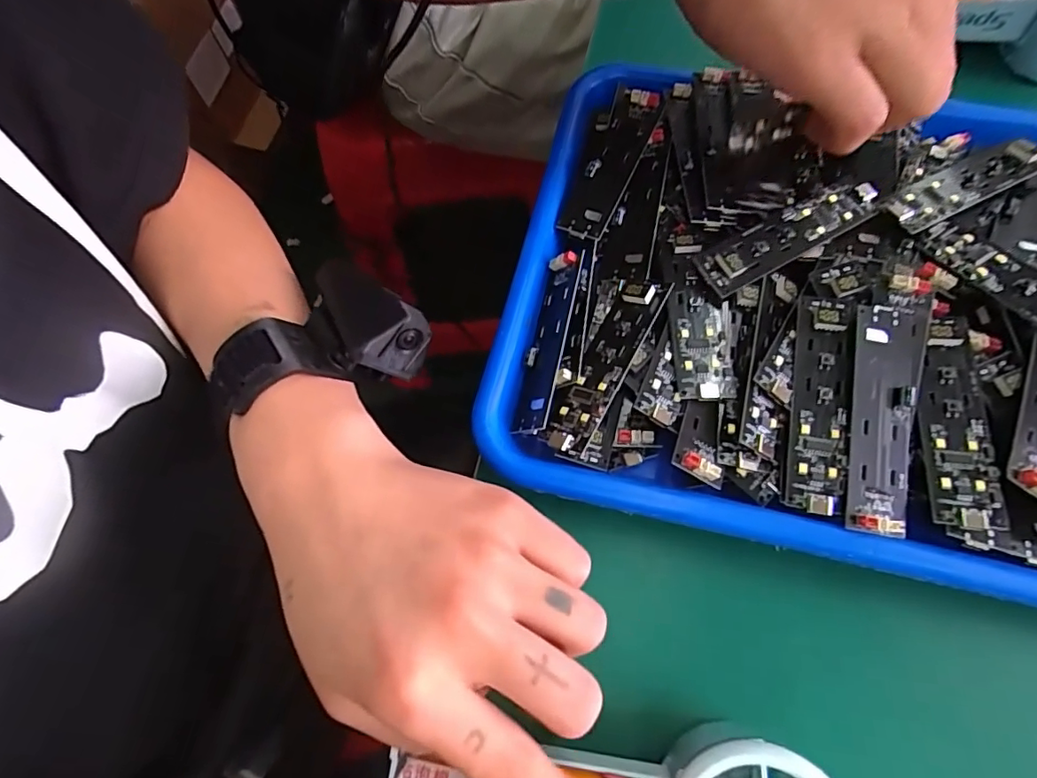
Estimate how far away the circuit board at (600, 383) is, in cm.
24.5
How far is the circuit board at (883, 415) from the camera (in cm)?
22.6
